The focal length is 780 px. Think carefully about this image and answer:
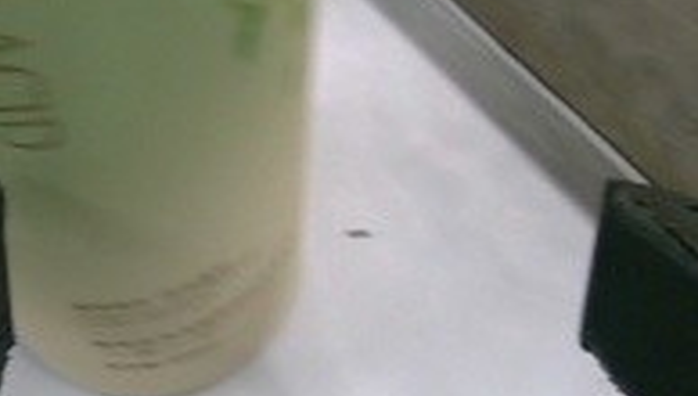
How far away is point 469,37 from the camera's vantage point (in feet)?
0.835

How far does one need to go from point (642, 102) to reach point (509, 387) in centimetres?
8.0

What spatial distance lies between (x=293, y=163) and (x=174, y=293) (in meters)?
0.032

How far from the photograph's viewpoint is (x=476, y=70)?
248mm

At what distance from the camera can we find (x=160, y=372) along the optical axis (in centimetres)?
16.9

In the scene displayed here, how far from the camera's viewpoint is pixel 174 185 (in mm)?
113

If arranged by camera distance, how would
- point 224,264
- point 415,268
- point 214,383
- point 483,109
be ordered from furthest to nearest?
point 483,109 → point 415,268 → point 214,383 → point 224,264

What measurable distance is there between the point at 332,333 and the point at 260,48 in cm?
11.1

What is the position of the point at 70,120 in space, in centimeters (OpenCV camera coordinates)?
(-3.4, -0.9, 9.2)

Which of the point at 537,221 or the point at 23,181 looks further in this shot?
the point at 537,221

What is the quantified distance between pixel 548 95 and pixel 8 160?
0.614 ft

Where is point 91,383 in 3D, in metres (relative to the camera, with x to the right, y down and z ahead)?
(-0.060, 0.043, 0.177)

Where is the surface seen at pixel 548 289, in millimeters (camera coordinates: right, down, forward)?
(50, 23, 212)

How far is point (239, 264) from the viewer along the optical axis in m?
0.147

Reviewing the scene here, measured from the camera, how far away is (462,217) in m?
0.221

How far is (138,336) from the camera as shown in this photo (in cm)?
15.1

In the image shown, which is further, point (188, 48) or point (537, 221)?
point (537, 221)

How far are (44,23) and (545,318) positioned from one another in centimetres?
16.0

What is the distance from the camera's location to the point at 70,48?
0.082m

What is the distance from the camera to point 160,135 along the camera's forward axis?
102mm

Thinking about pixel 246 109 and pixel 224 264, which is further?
pixel 224 264

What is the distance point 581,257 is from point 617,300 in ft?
0.421

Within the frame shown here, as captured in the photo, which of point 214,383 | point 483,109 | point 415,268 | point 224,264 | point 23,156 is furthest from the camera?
point 483,109
